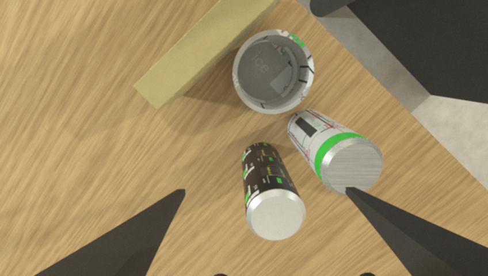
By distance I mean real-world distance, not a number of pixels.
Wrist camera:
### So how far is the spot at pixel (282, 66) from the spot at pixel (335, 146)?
around 0.137 metres

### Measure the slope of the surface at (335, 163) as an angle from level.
around 0 deg

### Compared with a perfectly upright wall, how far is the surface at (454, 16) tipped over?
around 0 deg

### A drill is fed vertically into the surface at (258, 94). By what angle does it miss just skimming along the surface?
around 90 deg

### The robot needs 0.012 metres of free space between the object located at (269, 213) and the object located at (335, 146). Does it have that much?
yes

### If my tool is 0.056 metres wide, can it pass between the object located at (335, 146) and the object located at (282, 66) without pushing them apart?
no

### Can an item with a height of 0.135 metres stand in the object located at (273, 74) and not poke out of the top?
no

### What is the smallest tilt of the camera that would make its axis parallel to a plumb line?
around 18 deg

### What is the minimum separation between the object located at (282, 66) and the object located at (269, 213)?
around 0.053 metres

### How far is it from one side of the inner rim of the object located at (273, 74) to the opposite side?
around 0.069 metres

